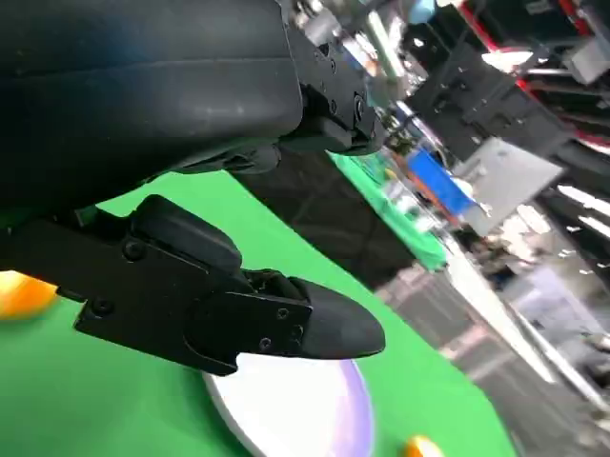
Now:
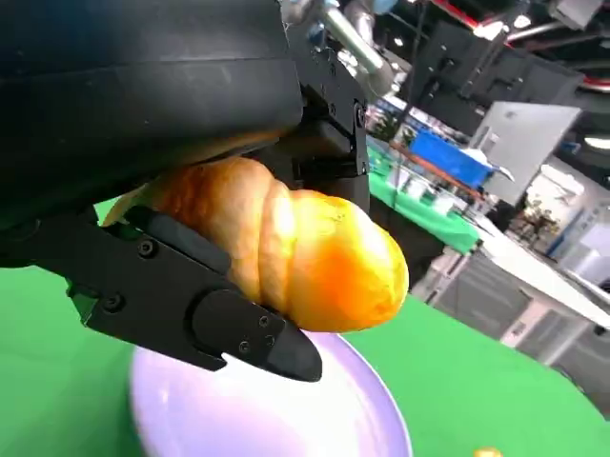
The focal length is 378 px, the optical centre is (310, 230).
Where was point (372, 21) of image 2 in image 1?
[404, 27]
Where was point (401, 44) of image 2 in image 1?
[419, 45]
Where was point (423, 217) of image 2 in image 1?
[403, 230]
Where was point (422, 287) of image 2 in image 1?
[385, 291]
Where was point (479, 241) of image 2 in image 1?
[445, 263]
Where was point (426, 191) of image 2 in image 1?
[412, 209]
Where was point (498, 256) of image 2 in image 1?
[456, 280]
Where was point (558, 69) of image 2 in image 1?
[554, 121]
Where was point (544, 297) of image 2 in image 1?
[485, 324]
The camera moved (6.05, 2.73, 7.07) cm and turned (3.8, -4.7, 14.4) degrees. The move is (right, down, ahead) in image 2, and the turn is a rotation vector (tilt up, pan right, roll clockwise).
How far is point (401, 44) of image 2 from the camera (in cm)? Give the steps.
Match in image 1: (419, 45)
Lens distortion: small
Without the rotation = (419, 45) rotated by (-3.8, 4.7, -14.4) degrees = (403, 47)
Shift in y = 47 − 44 = 3 px, too small to triangulate
Estimated depth ≈ 584.9 cm
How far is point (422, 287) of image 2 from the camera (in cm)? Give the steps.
Match in image 1: (385, 291)
Lens distortion: small
Without the rotation = (385, 291) rotated by (-3.8, 4.7, -14.4) degrees = (435, 293)
Shift in x = 435 − 422 = 13 px
Pixels from centre = 435 − 310 = 125 px
Depth = (focal length × move right − pixels from centre × move ahead) ÷ shift = (378 × 6.05 − 125 × 7.07) ÷ 13 = (2286.9 − 883.75) ÷ 13 = 1403.15 ÷ 13 = 107.9 cm
